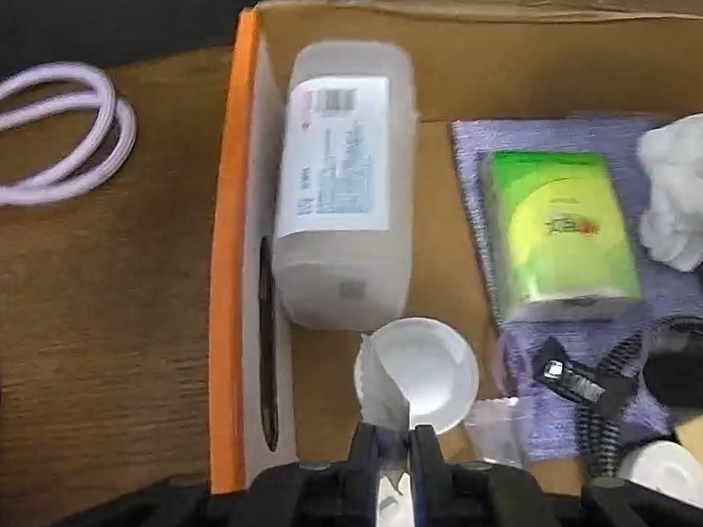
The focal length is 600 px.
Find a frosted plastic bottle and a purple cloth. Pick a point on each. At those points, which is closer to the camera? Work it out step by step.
Frosted plastic bottle: at (343, 222), depth ~ 16.6 cm
Purple cloth: at (669, 291), depth ~ 22.0 cm
Depths: 16.6 < 22.0
Answer: frosted plastic bottle
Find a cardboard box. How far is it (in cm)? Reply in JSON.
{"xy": [486, 59], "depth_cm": 22.1}
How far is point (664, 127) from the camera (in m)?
0.236
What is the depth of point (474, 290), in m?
0.225
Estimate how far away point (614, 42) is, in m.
0.217
